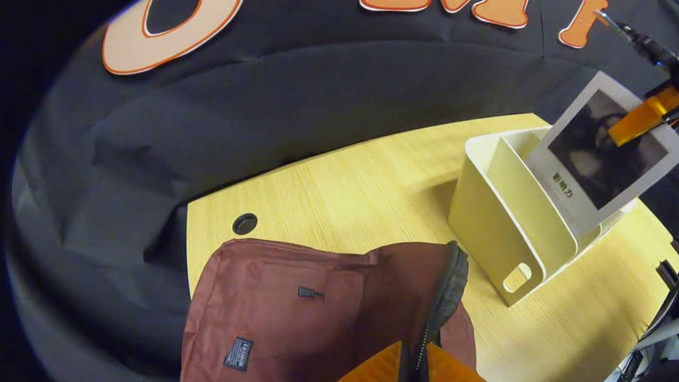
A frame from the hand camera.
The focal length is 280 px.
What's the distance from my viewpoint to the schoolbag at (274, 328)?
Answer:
That's 31.4 centimeters.
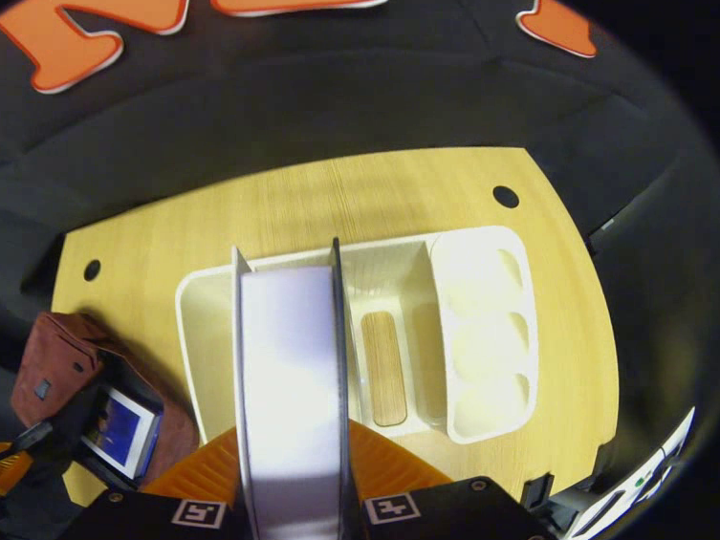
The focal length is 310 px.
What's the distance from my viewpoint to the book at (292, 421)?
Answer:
That's 10.0 centimeters.
